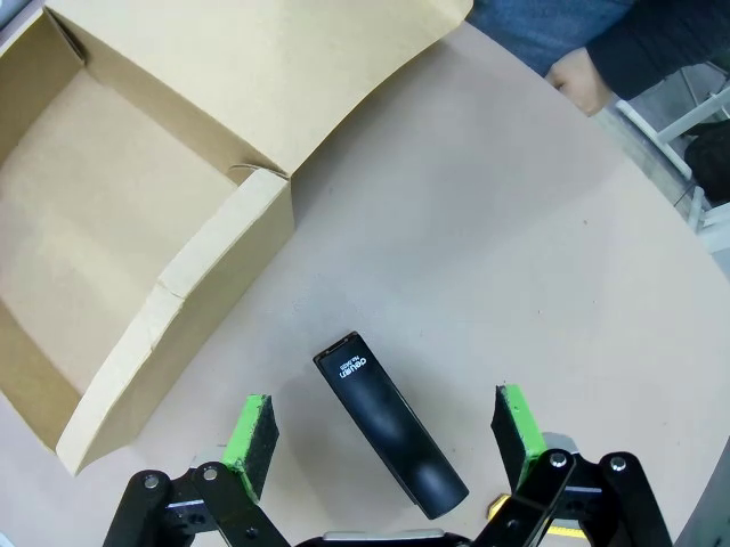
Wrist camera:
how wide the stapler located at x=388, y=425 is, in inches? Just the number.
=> 1.1
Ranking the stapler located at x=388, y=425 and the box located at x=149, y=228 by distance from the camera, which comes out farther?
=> box
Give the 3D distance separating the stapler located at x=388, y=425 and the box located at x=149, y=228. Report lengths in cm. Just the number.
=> 19.8
